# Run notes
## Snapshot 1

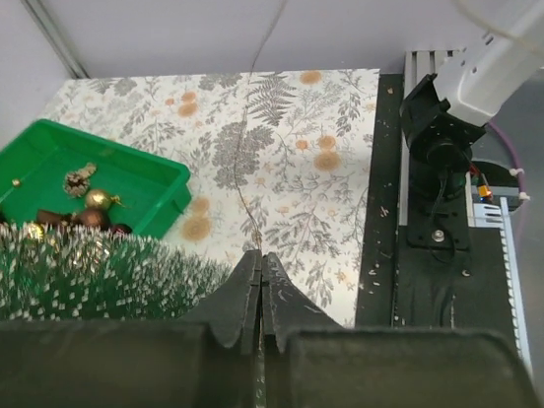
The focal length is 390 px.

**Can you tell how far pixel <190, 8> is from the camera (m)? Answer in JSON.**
{"answer_m": 0.726}

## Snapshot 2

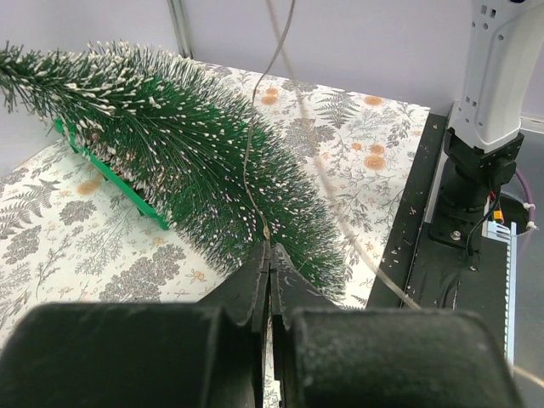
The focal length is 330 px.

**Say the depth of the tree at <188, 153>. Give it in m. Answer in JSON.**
{"answer_m": 0.179}

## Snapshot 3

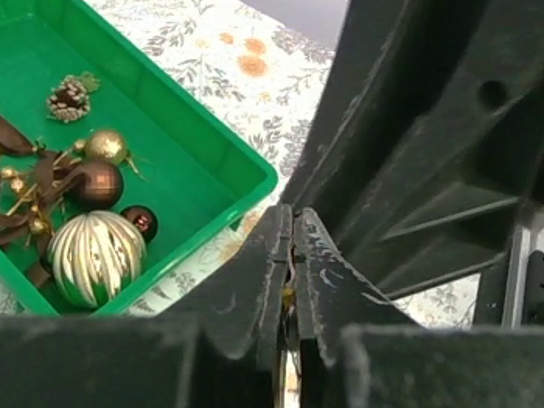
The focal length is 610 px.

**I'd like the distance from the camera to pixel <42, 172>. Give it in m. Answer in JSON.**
{"answer_m": 0.531}

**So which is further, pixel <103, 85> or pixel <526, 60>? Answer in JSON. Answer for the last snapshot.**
{"answer": "pixel <103, 85>"}

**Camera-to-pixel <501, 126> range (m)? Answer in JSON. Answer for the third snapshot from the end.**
{"answer_m": 0.568}

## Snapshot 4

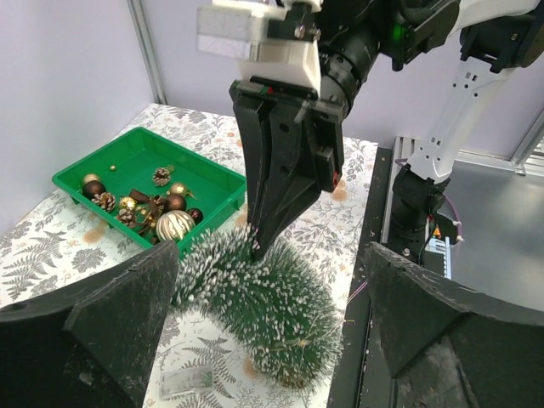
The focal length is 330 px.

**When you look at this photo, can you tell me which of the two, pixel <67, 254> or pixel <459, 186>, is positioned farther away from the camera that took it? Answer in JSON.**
{"answer": "pixel <459, 186>"}

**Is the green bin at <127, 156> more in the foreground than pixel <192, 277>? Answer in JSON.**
{"answer": false}

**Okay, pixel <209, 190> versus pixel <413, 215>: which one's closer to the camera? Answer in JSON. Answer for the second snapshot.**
{"answer": "pixel <209, 190>"}

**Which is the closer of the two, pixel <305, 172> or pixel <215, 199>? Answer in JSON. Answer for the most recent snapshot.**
{"answer": "pixel <305, 172>"}

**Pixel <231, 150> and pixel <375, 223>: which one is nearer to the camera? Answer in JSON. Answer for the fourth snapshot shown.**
{"answer": "pixel <375, 223>"}

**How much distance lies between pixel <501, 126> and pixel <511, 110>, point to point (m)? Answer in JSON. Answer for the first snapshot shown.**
{"answer_m": 0.040}

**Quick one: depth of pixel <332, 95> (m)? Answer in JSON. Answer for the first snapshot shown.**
{"answer_m": 0.681}

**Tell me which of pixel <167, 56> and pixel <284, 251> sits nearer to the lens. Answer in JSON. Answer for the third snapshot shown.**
{"answer": "pixel <284, 251>"}

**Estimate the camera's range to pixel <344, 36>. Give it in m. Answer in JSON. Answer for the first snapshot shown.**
{"answer_m": 0.713}

